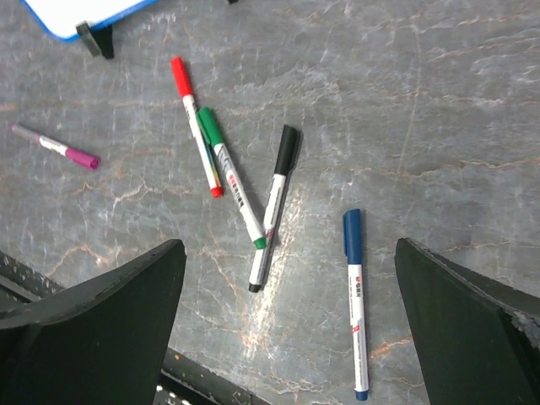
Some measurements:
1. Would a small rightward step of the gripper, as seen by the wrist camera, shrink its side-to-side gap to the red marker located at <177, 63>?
no
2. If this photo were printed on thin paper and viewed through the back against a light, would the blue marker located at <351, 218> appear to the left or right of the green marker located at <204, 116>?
left
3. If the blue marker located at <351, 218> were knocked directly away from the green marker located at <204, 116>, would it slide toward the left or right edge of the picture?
right
